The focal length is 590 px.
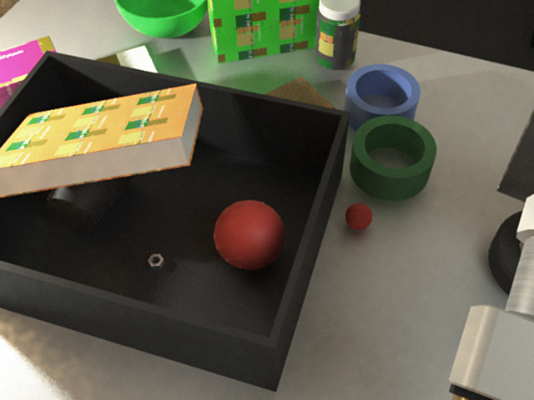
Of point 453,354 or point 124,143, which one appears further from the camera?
point 453,354

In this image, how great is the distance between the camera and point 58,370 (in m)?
0.635

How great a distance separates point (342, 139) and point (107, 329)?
13.05 inches

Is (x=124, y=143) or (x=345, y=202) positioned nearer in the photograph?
(x=124, y=143)

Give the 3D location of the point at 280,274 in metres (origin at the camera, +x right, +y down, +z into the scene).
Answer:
(0.016, 0.088, 0.694)

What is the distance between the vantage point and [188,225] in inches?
29.04

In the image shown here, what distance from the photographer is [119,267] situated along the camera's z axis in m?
0.704

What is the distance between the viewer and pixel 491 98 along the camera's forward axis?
0.860m

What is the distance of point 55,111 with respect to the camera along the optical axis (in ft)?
2.319

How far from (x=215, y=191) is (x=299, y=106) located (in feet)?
0.536

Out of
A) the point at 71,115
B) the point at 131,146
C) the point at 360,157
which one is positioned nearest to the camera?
the point at 131,146

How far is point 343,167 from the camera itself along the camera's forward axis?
79.1 centimetres

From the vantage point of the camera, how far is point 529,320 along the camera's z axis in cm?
38.5

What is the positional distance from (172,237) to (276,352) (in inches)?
9.65

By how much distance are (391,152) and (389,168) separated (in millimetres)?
84

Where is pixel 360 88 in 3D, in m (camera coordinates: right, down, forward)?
(0.133, -0.160, 0.845)

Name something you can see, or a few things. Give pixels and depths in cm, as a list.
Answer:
- ball (359,216): 70.7 cm
- nut (154,258): 70.6 cm

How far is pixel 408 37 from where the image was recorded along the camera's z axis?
6.240 feet
